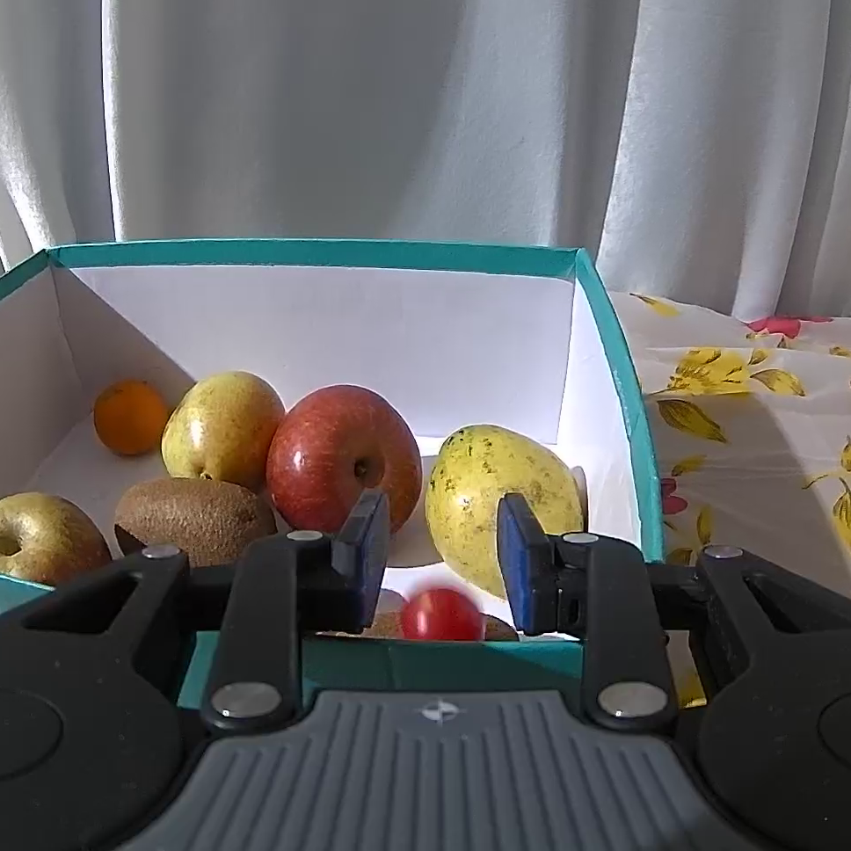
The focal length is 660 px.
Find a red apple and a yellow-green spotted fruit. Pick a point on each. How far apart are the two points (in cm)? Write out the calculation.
Red apple: pixel (340, 444), depth ≈ 25.6 cm
Yellow-green spotted fruit: pixel (482, 464), depth ≈ 24.1 cm
Gap across the image ≈ 5.5 cm
Depth gap = 25.6 − 24.1 = 1.5 cm
Distance = √(gap across the image² + depth gap²) = √(5.5² + 1.5²) = 5.7 cm
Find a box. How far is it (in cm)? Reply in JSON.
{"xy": [462, 333], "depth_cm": 31.3}
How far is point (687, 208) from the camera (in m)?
0.431
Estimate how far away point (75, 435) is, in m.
0.344
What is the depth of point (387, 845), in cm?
3.9
